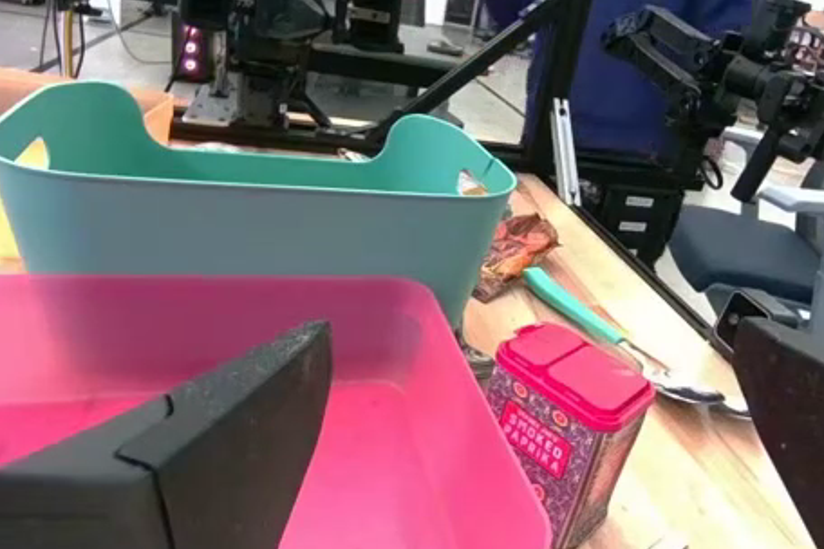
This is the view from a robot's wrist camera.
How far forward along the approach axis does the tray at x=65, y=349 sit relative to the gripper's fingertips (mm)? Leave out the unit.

152

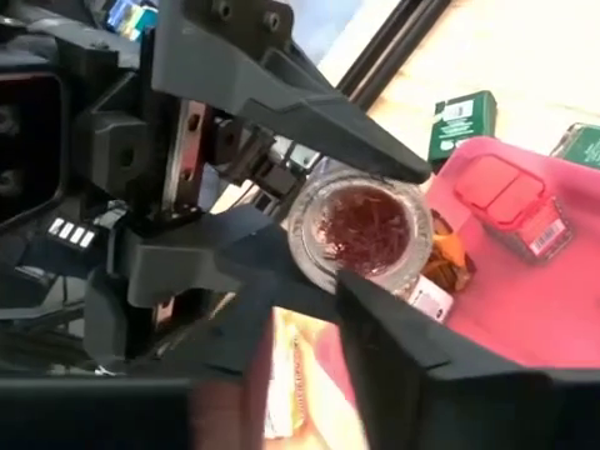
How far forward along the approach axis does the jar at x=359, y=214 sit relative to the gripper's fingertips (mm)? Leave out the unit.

13

